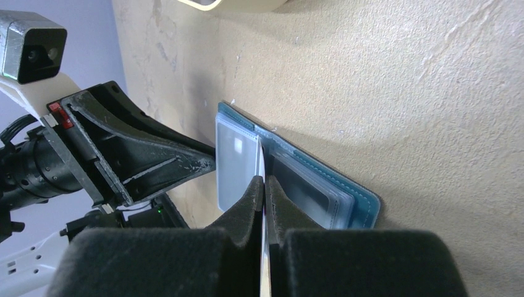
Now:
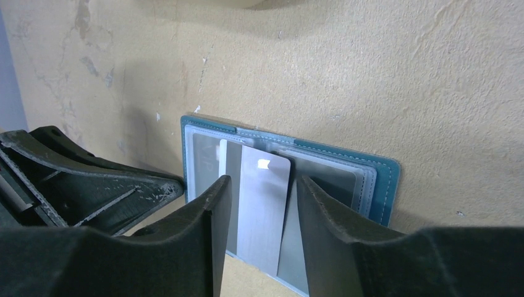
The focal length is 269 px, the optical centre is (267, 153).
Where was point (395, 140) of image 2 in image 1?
[394, 168]
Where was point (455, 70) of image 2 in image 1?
[463, 104]
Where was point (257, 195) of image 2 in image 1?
hidden
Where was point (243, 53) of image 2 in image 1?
[267, 55]
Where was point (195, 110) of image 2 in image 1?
[231, 102]
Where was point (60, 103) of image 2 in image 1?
[145, 79]
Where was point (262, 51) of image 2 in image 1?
[281, 55]
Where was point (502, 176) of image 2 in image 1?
[503, 235]
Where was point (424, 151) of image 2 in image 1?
[421, 187]
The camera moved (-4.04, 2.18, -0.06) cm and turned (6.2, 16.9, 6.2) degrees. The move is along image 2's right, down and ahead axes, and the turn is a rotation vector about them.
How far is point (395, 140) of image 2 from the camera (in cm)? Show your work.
Same point in image 1: (394, 168)
Lens distortion: small
Corrected for the turn = (394, 168) rotated by (-6.2, -16.9, -6.2) degrees = (310, 186)
Parallax in x = 310 − 395 = -85 px
Pixels from centre = 310 − 267 = 43 px
Depth = (focal length × move right − pixels from centre × move ahead) / parallax = (269 × (-4.04) − 43 × (-0.06)) / (-85) = (-1086.76 − (-2.58)) / (-85) = -1084.18 / (-85) = 12.8 cm
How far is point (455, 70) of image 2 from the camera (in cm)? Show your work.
Same point in image 1: (463, 104)
Lens distortion: small
Corrected for the turn = (463, 104) rotated by (-6.2, -16.9, -6.2) degrees = (355, 125)
Parallax in x = 355 − 455 = -100 px
Pixels from centre = 355 − 267 = 88 px
Depth = (focal length × move right − pixels from centre × move ahead) / parallax = (269 × (-4.04) − 88 × (-0.06)) / (-100) = (-1086.76 − (-5.28)) / (-100) = -1081.48 / (-100) = 10.8 cm
